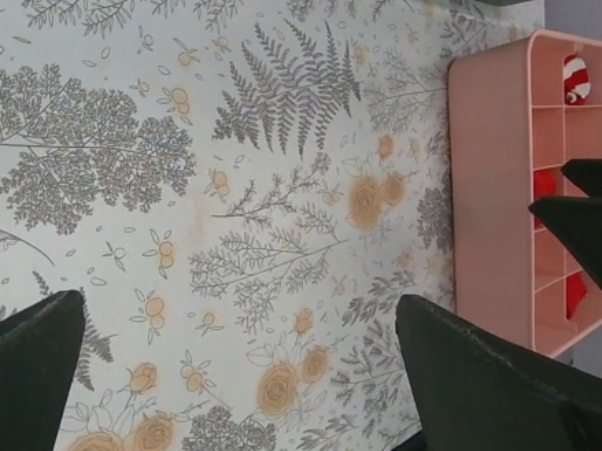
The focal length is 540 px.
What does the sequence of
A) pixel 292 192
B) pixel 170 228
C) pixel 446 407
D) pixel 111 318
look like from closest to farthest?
pixel 446 407
pixel 111 318
pixel 170 228
pixel 292 192

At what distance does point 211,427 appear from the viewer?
35.9cm

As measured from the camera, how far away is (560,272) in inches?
23.49

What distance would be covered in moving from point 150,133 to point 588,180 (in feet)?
1.033

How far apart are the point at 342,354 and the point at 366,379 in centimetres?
4.3

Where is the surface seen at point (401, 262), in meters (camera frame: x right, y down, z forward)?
(0.091, 0.034, 0.506)

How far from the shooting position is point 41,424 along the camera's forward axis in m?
0.114

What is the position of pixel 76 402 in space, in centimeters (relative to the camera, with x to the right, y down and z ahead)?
(-12.7, 10.1, 29.1)

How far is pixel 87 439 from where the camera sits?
0.969ft

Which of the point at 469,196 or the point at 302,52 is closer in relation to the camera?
the point at 302,52

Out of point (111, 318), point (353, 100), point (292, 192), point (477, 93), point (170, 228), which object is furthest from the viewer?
point (477, 93)

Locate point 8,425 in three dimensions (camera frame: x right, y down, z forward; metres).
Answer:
(-0.057, 0.039, 0.098)

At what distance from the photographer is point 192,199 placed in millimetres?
343

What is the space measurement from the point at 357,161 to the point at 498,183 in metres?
0.148

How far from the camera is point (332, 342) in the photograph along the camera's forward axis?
0.444 metres

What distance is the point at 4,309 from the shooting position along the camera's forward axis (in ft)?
0.860

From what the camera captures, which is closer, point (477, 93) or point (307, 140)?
point (307, 140)

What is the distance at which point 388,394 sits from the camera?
1.645ft

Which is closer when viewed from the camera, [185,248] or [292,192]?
[185,248]

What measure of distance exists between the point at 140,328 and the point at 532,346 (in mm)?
367

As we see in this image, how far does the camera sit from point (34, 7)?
270 millimetres

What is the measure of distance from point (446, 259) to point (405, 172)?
0.368 ft

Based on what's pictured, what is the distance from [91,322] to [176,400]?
0.082m
